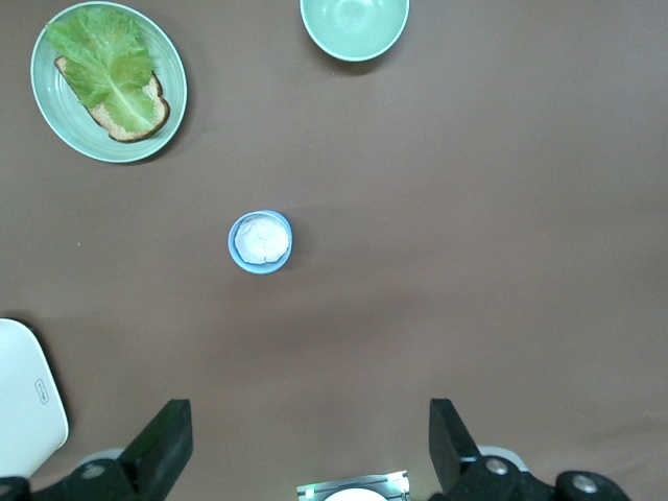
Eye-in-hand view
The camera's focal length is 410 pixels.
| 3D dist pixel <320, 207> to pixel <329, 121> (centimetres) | 12.2 |
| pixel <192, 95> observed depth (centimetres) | 55.8 |
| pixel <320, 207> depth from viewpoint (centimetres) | 59.8 |
